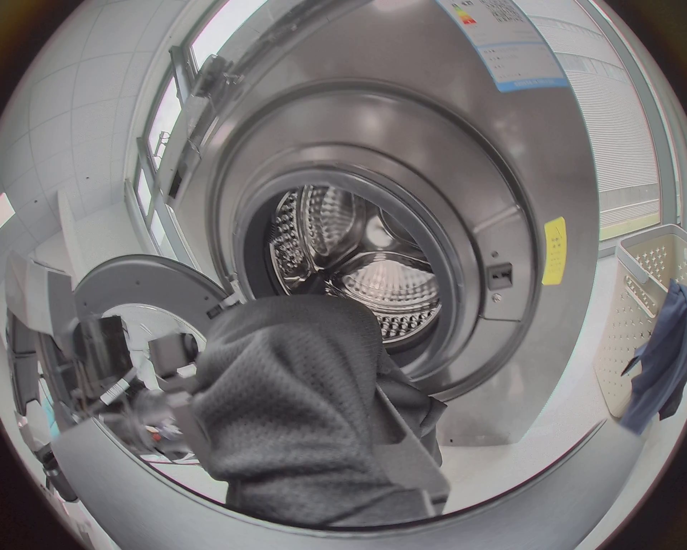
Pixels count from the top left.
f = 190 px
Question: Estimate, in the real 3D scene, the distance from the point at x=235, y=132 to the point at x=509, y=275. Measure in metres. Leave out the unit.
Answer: 0.300

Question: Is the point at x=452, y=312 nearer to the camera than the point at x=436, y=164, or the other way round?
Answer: point at x=436, y=164

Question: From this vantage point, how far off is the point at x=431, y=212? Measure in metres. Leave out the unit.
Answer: 0.132

